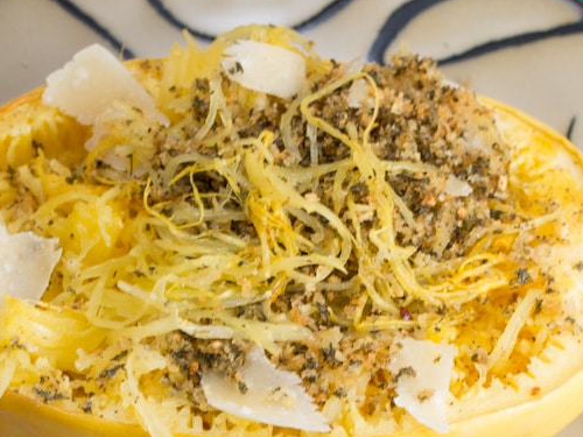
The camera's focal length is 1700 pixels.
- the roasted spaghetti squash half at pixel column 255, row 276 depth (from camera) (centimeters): 46
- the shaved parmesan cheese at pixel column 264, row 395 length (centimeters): 4
